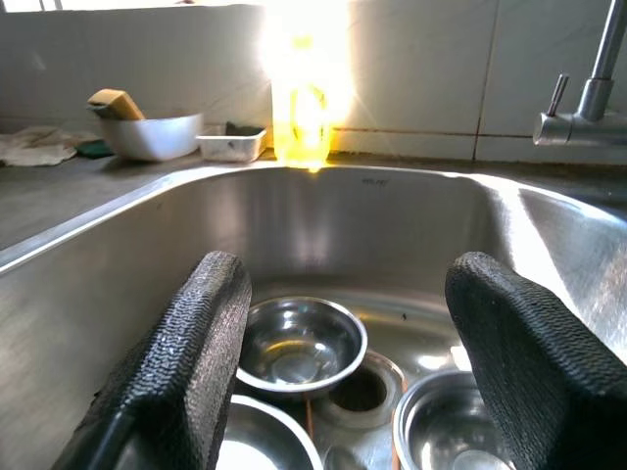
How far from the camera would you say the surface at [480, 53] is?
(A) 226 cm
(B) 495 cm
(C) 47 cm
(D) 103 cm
C
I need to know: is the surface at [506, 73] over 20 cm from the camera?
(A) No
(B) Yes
B
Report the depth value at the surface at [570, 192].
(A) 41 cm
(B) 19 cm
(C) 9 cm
A
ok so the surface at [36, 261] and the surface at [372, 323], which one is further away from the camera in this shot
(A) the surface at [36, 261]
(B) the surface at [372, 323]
B
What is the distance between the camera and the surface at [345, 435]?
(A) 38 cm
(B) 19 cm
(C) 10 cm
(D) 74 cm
A
